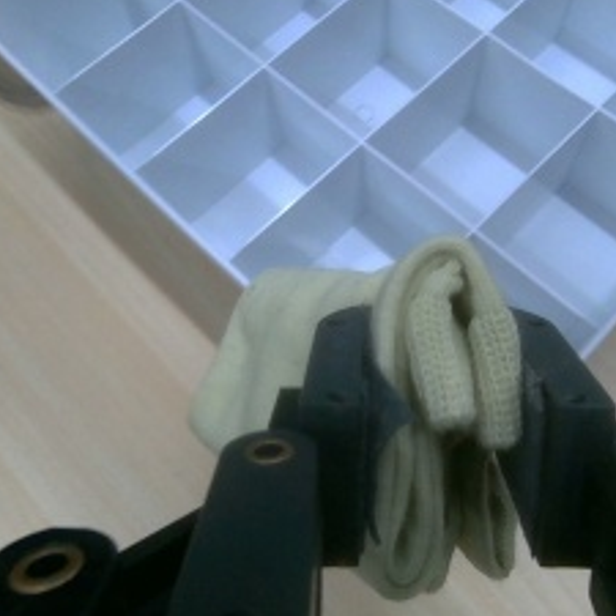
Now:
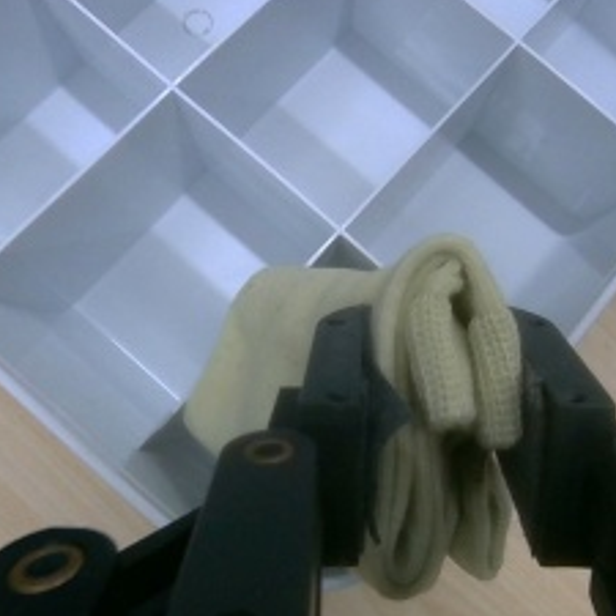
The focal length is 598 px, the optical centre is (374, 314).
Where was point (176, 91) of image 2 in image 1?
[364, 145]
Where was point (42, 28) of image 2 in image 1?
[269, 117]
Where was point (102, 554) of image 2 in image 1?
on the gripper
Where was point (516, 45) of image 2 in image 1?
[596, 110]
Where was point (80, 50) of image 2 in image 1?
[288, 132]
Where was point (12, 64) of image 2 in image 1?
[248, 140]
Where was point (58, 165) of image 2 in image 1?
[267, 208]
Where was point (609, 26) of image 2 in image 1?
out of view
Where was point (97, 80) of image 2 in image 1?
[295, 153]
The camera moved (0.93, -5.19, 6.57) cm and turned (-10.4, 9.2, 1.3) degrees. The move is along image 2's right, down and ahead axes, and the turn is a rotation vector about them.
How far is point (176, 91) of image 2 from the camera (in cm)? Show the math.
Same point in image 1: (364, 145)
Lens distortion: small
Corrected for the turn = (364, 145) rotated by (10.4, -9.2, -1.3) degrees = (257, 17)
Parallax in x = 257 - 176 = 81 px
Pixels from centre = 257 - 374 = -117 px
Depth = (focal length × move right - pixels from centre × move ahead) / parallax = (598 × 0.93 - (-117) × 6.57) / 81 = (556.14 - (-768.69)) / 81 = 1324.83 / 81 = 16.4 cm
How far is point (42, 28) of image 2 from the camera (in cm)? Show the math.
Same point in image 1: (269, 117)
Lens distortion: small
Corrected for the turn = (269, 117) rotated by (10.4, -9.2, -1.3) degrees = (146, -21)
Parallax in x = 146 - 42 = 104 px
Pixels from centre = 146 - 374 = -228 px
Depth = (focal length × move right - pixels from centre × move ahead) / parallax = (598 × 0.93 - (-228) × 6.57) / 104 = (556.14 - (-1497.96)) / 104 = 2054.1 / 104 = 19.8 cm
